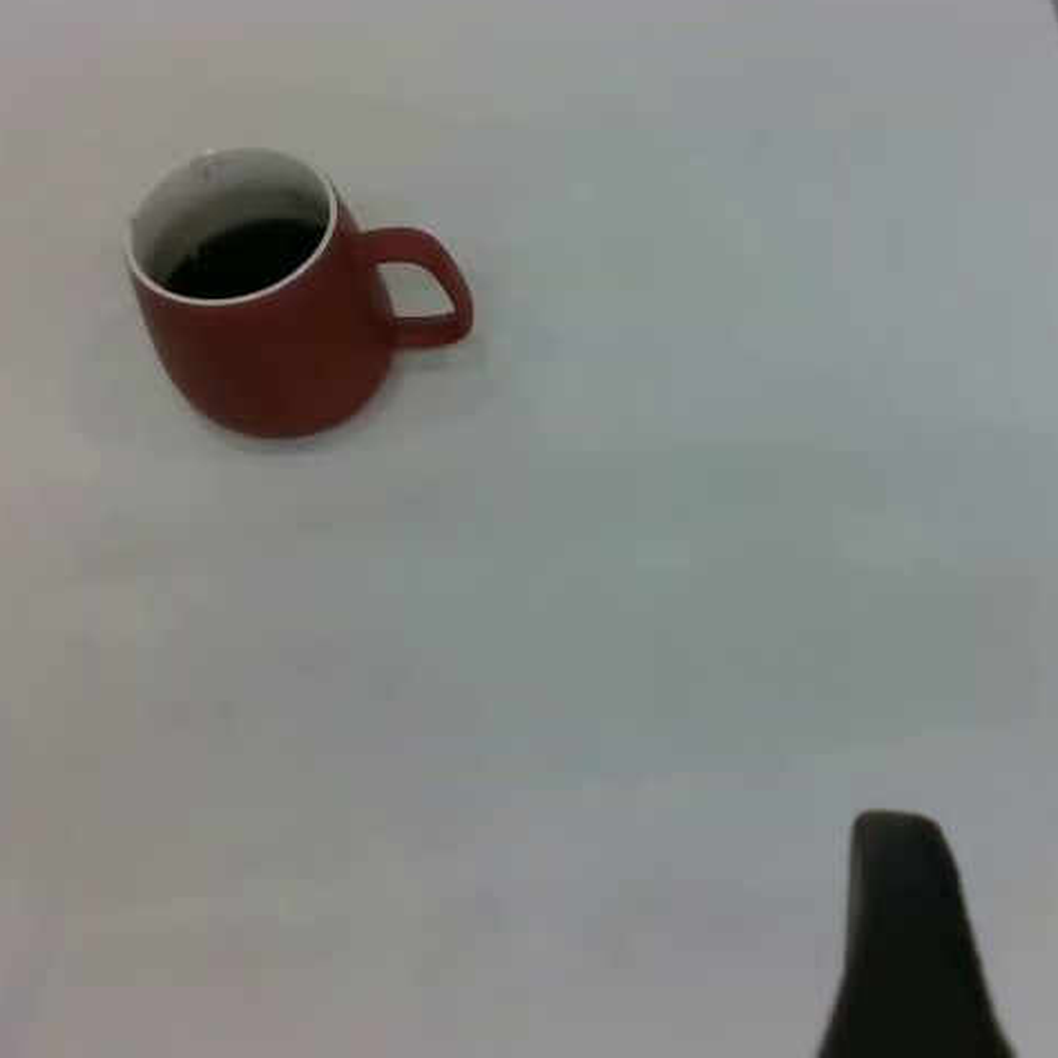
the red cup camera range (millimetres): 522
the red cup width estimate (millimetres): 93
